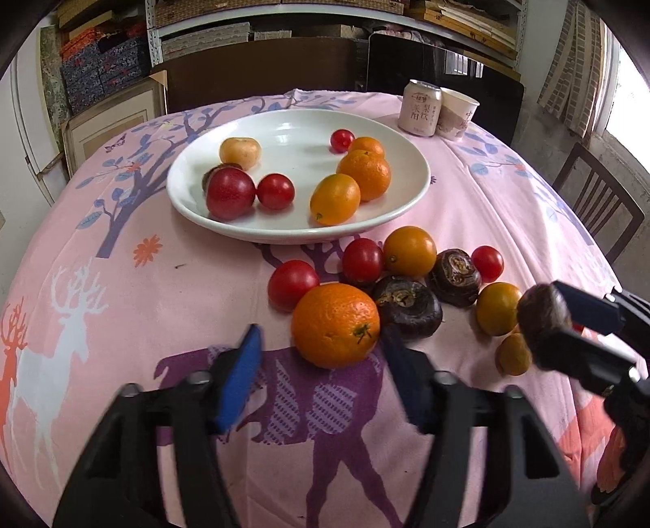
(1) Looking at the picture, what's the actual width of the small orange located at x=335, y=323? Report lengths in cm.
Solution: roughly 4.3 cm
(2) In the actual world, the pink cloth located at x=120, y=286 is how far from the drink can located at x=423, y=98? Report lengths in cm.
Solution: roughly 44.1 cm
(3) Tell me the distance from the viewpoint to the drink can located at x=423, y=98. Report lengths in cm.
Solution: roughly 29.2 cm
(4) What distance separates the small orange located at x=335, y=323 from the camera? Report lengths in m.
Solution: roughly 0.110 m
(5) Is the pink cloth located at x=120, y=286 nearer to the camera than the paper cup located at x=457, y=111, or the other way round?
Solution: the pink cloth
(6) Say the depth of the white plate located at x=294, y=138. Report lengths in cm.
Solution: roughly 28.8 cm
